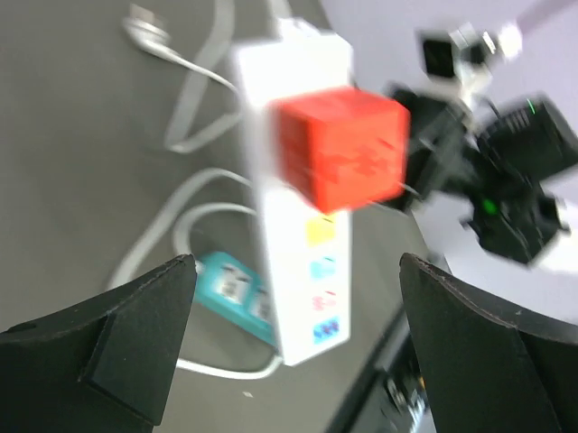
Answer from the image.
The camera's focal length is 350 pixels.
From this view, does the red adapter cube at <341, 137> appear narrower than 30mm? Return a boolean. False
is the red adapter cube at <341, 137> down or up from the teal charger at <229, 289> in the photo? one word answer Up
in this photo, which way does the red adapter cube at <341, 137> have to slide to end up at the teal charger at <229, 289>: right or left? Left
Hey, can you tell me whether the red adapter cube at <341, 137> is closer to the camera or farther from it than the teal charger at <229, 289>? Closer
